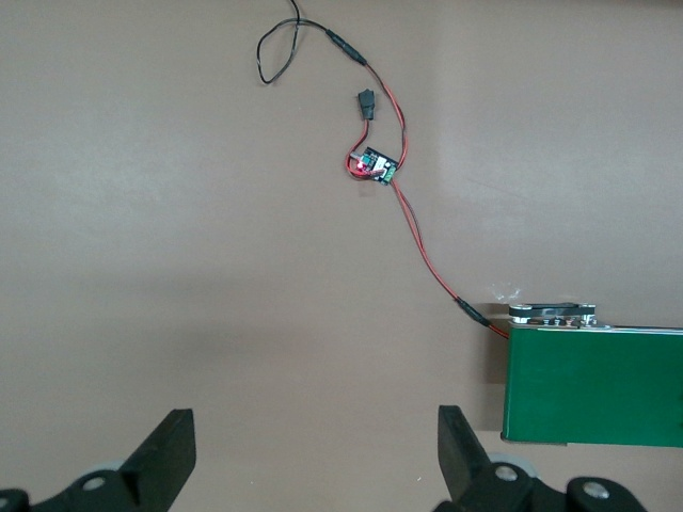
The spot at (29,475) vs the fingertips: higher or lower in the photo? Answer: In the photo, the spot at (29,475) appears lower than the fingertips.
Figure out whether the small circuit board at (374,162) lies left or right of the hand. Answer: That's right.
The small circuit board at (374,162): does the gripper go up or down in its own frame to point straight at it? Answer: Go up.
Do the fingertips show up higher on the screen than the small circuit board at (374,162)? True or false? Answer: False.
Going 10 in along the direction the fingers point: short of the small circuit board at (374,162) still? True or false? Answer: true
